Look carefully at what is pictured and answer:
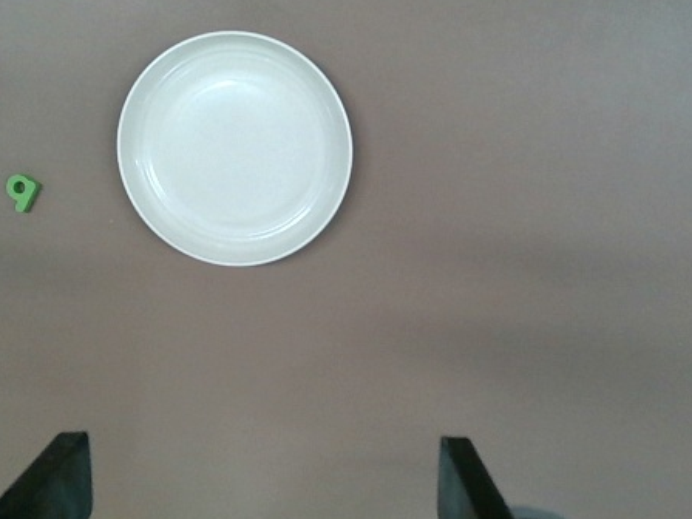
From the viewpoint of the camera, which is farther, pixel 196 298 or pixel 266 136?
pixel 196 298

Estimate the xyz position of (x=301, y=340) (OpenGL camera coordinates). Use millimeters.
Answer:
(-43, -77, -577)

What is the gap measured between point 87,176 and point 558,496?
1.842 feet

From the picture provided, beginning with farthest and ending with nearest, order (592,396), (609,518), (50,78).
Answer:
(609,518) → (592,396) → (50,78)

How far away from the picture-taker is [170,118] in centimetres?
50.5

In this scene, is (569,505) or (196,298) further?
(569,505)

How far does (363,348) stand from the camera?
22.86 inches

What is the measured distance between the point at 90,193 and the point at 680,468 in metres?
0.637

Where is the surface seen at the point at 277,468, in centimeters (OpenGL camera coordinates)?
(-7.1, -21.4, -61.8)

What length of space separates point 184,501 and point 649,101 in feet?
1.936

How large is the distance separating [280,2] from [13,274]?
0.354 meters

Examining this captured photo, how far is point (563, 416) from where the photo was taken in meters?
0.608

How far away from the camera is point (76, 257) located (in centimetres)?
54.6

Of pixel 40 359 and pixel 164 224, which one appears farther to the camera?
pixel 40 359

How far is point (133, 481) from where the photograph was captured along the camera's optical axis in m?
0.618

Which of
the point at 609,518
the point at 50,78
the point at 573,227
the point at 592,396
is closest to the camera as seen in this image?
the point at 50,78

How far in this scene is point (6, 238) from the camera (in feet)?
1.768

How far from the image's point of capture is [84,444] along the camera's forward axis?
0.145 metres

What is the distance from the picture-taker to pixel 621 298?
1.885 feet

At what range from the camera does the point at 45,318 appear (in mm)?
564

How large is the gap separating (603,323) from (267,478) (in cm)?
36.5

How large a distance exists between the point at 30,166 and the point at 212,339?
0.231 metres

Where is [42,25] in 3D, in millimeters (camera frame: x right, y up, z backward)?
(-259, 200, -484)
